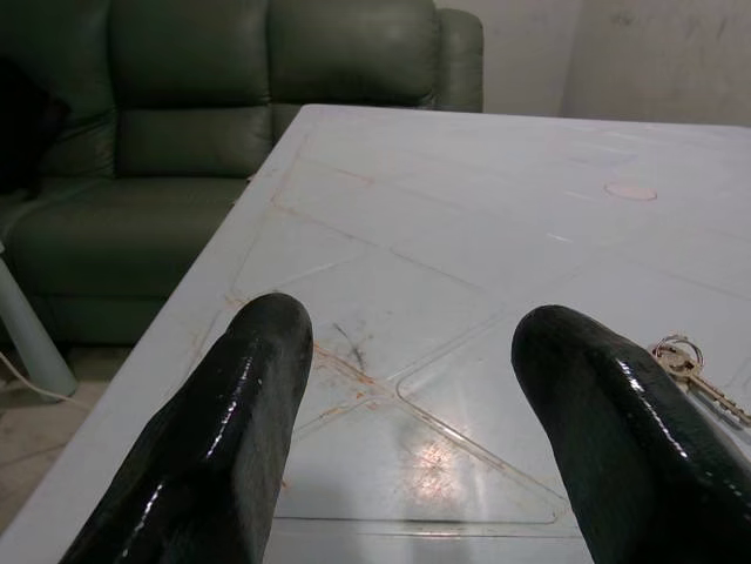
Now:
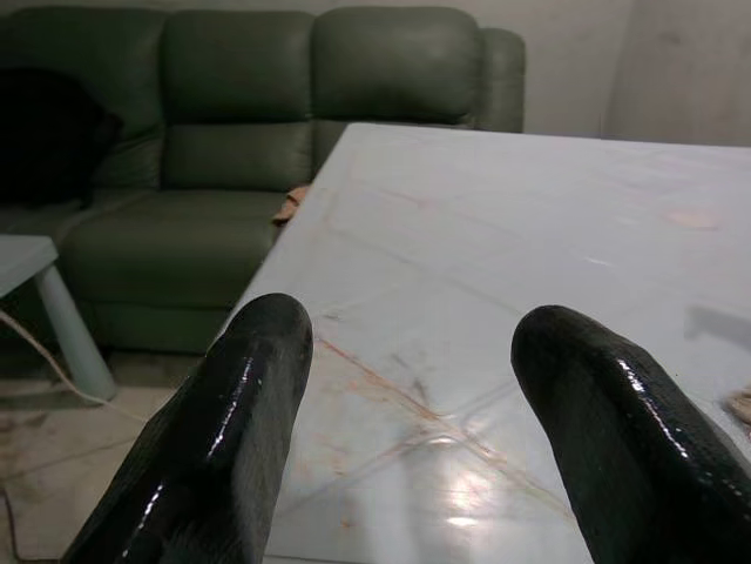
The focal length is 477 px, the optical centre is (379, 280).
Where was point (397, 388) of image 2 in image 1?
[335, 356]
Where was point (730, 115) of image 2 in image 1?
[676, 94]
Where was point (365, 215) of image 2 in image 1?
[314, 194]
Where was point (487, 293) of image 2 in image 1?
[430, 264]
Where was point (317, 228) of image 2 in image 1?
[265, 207]
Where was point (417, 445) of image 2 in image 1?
[352, 408]
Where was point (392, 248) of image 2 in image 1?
[339, 224]
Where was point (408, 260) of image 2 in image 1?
[355, 235]
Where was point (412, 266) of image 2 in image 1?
[358, 241]
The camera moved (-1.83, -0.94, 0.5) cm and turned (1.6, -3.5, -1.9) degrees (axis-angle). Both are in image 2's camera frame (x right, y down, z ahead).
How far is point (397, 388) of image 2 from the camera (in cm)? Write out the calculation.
In image 1: (335, 356)
Lens distortion: small
With the camera's turn undone = (335, 356) rotated by (-1.6, 3.5, 1.9) degrees = (361, 368)
Disparity in x = 361 - 397 = -36 px
Pixels from centre = 361 - 379 = -18 px
Depth = (focal length × move right - pixels from centre × move ahead) / disparity = (477 × (-1.83) - (-18) × 0.5) / (-36) = (-872.91 - (-9)) / (-36) = -863.91 / (-36) = 24.0 cm
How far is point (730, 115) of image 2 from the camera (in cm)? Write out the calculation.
In image 1: (676, 94)
Lens distortion: small
With the camera's turn undone = (676, 94) rotated by (-1.6, 3.5, 1.9) degrees = (721, 113)
Disparity in x = 721 - 730 = -9 px, too small to triangulate
Estimated depth ≈ 105.1 cm
